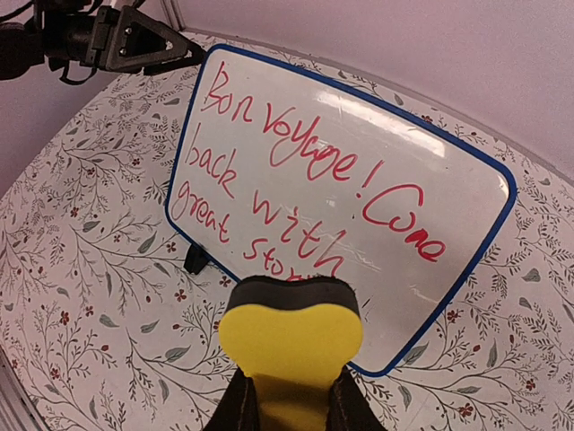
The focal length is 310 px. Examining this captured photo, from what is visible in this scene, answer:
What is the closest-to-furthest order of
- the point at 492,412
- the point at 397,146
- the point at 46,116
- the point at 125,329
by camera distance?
the point at 397,146
the point at 492,412
the point at 125,329
the point at 46,116

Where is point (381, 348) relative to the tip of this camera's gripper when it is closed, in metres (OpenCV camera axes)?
(0.078, 0.062, 0.141)

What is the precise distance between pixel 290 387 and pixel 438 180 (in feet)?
0.546

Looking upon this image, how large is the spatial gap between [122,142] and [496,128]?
62.7 cm

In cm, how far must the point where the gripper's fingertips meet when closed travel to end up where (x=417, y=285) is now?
15.0

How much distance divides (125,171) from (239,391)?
1.401ft

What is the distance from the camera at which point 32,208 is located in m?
0.403

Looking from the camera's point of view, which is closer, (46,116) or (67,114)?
(46,116)

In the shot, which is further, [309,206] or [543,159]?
[543,159]

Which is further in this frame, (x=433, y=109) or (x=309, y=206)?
(x=433, y=109)

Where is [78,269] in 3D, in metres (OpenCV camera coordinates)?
(-0.285, 0.076, 0.344)

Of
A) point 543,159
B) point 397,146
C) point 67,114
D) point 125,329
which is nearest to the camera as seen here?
point 397,146

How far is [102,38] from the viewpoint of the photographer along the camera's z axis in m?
0.223

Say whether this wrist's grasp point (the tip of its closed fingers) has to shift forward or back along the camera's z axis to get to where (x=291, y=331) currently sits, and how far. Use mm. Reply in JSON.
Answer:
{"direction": "back", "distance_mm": 20}

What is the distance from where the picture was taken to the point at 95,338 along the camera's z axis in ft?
0.981

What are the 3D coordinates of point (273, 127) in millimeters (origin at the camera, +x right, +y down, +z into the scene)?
(-12, -72, 248)

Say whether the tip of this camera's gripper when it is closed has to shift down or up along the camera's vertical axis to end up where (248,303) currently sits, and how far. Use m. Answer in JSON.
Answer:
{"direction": "up", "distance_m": 0.030}

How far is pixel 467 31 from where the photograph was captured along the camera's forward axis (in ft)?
1.081

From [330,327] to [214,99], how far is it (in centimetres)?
25.8

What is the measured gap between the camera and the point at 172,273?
0.335 metres

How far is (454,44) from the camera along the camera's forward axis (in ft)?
1.181

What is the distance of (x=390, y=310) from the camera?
22.5 cm

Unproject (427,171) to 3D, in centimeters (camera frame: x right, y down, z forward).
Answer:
(9.4, -2.9, 19.2)

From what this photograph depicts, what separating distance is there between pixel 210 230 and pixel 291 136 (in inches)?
5.25

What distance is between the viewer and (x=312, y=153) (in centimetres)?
23.4

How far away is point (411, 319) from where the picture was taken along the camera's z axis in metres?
0.217

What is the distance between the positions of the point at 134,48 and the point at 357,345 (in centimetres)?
30.3
